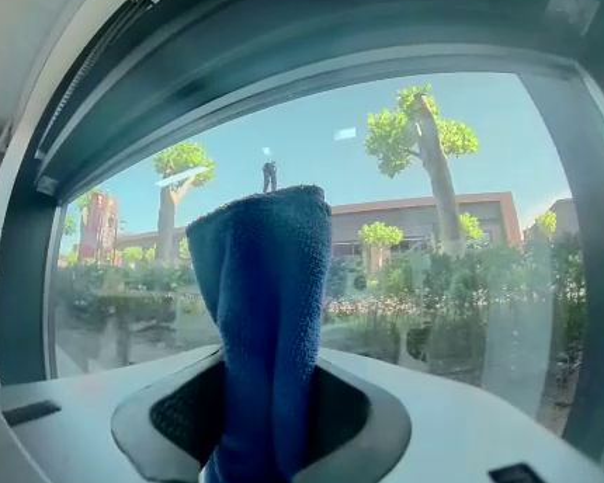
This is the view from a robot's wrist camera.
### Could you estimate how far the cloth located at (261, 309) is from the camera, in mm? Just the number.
75

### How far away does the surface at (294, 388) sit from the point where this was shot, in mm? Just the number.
68

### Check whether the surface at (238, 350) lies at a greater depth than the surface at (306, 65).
no

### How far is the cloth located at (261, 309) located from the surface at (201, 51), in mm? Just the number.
199

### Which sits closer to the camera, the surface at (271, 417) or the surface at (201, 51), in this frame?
surface at (271, 417)

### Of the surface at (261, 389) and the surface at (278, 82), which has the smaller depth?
surface at (261, 389)

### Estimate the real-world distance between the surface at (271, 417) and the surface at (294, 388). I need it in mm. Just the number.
17

